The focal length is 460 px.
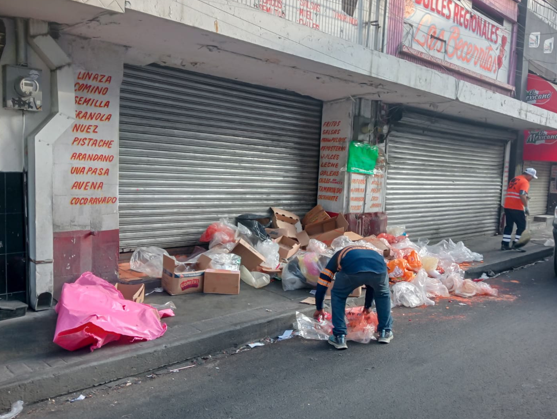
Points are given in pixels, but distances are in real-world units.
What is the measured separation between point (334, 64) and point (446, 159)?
611cm

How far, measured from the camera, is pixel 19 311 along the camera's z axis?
16.0ft

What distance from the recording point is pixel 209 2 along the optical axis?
16.5 feet

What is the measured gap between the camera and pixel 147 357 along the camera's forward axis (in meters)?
4.13

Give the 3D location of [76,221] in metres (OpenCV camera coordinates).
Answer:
(-2.39, 0.14, 5.44)

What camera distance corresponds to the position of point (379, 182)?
961cm

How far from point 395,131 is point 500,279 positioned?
3649 mm

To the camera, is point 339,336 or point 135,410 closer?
point 135,410

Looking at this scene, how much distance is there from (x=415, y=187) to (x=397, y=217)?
0.90 m

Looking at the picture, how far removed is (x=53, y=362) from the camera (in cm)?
385

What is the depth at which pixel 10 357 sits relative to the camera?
392 centimetres

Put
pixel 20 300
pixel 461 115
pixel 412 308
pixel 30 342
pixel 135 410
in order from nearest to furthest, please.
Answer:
pixel 135 410
pixel 30 342
pixel 20 300
pixel 412 308
pixel 461 115

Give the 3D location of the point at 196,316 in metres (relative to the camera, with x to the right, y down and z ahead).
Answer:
(-0.92, 1.20, 5.19)

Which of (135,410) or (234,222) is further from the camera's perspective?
(234,222)

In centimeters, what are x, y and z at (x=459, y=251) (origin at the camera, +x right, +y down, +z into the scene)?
(351, 81, 897)

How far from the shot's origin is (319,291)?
4.70 metres

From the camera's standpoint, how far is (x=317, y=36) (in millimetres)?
6239

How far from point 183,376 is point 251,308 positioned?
1.57 metres

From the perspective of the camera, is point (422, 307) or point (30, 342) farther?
point (422, 307)

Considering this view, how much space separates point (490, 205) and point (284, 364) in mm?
10953

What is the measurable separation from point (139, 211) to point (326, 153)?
13.0 feet

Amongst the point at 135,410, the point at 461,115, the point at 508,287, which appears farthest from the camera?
the point at 461,115

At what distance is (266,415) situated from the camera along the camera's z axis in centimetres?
339
